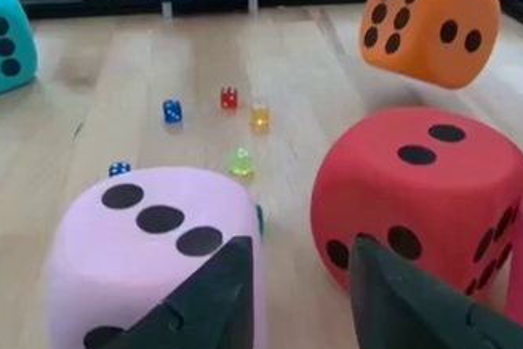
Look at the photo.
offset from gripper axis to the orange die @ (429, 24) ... right by 11.5 centimeters, then up by 2.2 centimeters
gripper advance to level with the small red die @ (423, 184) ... 10.2 centimeters
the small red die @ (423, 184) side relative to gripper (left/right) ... right
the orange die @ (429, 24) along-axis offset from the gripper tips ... 30.1 centimeters
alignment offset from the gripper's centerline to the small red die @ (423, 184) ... right by 5.7 centimeters, then down by 2.4 centimeters
